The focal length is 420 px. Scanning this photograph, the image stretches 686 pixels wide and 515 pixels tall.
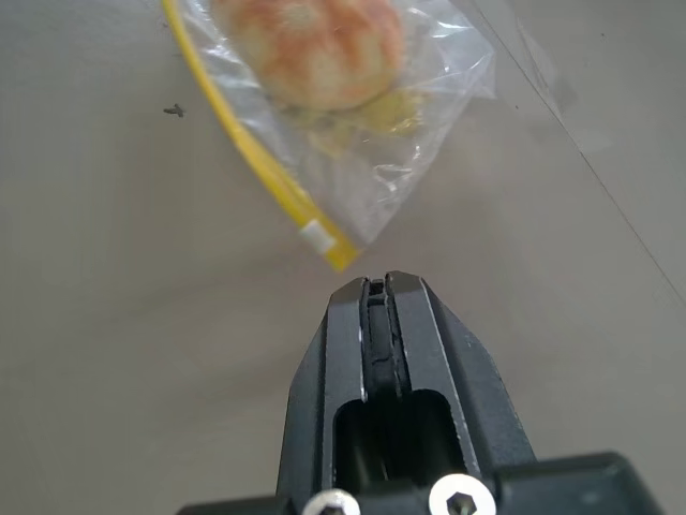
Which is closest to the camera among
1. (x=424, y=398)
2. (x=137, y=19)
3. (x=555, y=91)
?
(x=424, y=398)

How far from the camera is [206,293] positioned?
158 mm

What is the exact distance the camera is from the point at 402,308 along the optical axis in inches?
2.96

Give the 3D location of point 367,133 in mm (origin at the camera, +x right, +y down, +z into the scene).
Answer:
(14, -53, 183)

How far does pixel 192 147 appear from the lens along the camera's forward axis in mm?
176

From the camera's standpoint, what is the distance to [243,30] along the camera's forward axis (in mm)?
160

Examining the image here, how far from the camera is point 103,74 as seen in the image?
176 millimetres

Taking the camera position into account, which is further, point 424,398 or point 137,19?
point 137,19

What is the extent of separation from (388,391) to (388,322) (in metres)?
0.013

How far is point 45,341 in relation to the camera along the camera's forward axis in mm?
139

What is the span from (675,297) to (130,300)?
11.97 inches

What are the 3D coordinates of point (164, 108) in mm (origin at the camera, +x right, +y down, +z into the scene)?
(-72, -62, 179)

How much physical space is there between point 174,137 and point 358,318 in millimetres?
136

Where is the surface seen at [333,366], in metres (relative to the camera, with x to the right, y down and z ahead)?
(0.000, 0.018, 0.067)

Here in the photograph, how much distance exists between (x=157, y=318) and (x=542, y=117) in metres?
0.255

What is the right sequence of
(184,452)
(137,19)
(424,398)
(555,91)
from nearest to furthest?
(424,398), (184,452), (137,19), (555,91)

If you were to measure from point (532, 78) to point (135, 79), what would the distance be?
0.793 ft

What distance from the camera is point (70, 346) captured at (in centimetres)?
14.0

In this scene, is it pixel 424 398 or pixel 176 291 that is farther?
pixel 176 291

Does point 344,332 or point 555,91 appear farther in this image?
point 555,91

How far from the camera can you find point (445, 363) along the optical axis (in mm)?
65

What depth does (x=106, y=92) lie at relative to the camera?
0.174m
